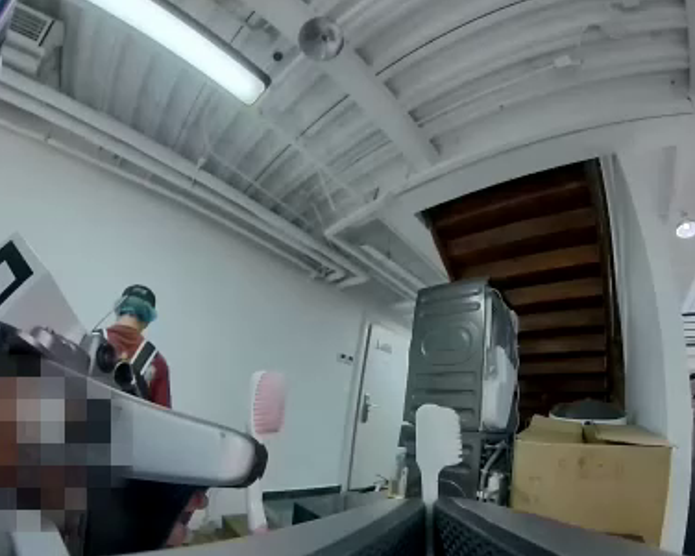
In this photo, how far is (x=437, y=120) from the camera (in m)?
1.73

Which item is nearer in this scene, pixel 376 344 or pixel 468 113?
pixel 468 113

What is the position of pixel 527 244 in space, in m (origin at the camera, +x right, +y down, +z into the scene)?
(1.327, -0.321, 1.880)

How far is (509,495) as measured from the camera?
2.195 feet

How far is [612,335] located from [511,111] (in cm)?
195.0

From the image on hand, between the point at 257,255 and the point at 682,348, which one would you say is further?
the point at 257,255

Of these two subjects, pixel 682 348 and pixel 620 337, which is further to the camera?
pixel 620 337

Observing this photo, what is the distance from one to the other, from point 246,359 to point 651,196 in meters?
3.13

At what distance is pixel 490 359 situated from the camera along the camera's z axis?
1.27 metres

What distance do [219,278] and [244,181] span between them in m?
0.86

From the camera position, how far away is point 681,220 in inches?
54.75

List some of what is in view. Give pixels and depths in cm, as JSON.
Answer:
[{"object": "white brush", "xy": [433, 444], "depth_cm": 10.0}]

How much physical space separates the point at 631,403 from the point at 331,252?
296.1 cm

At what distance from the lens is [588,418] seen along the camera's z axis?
3.616ft

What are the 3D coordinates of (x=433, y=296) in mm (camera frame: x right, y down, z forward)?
(514, 100, 1662)

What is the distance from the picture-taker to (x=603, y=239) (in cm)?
148.9

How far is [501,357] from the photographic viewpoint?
131.5 centimetres

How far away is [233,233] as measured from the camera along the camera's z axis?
281.9 cm
